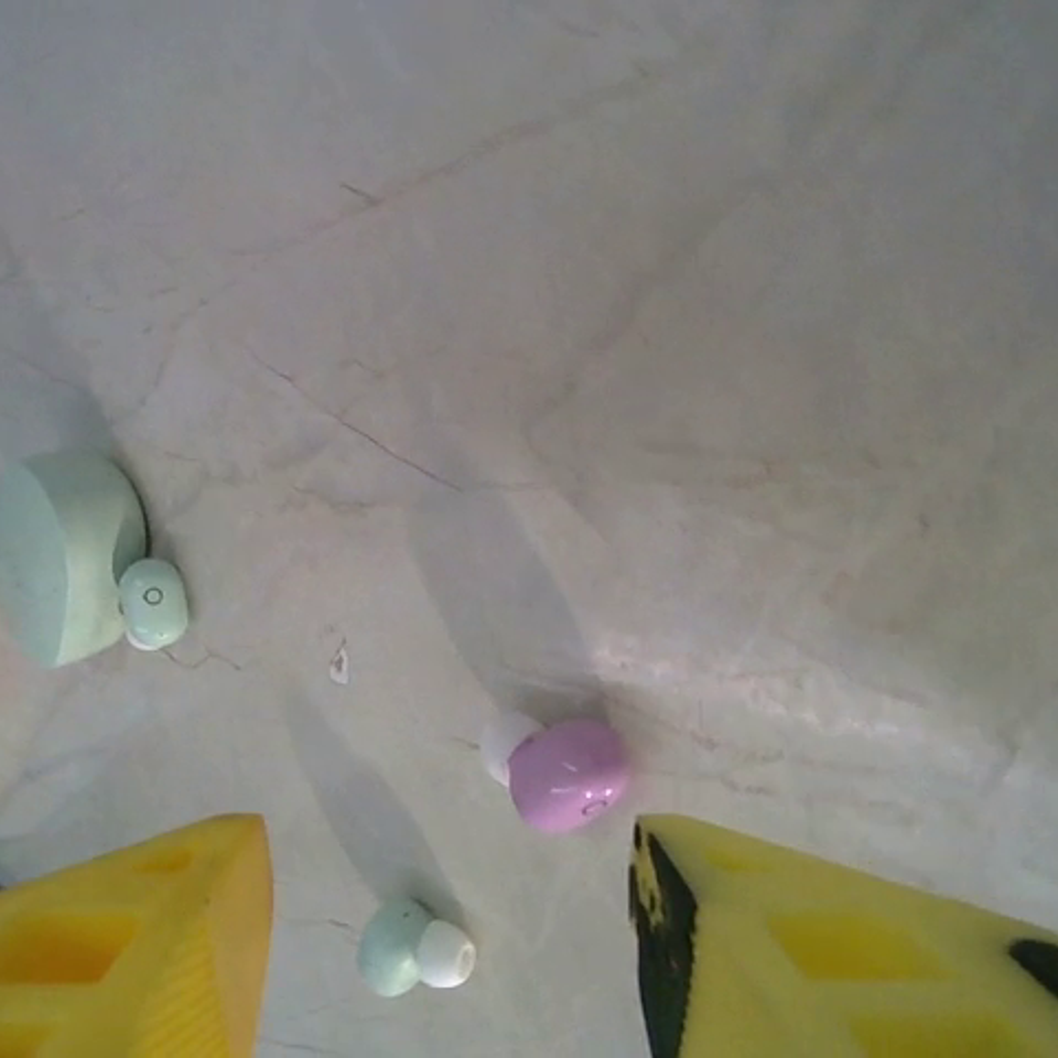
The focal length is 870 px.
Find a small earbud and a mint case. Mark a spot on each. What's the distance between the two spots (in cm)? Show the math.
Small earbud: pixel (153, 602), depth ≈ 20.6 cm
Mint case: pixel (67, 556), depth ≈ 20.1 cm
Gap across the image ≈ 2.2 cm
Depth gap = 20.6 - 20.1 = 0.5 cm
Straight-line distance = √(gap across the image² + depth gap²) = √(2.2² + 0.5²) = 2.3 cm
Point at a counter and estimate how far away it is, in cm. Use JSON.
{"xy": [732, 331], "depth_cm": 11.3}
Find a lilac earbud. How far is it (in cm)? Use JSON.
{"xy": [569, 774], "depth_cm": 13.5}
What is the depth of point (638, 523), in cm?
12.8
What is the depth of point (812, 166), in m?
0.102
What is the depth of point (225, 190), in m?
0.170
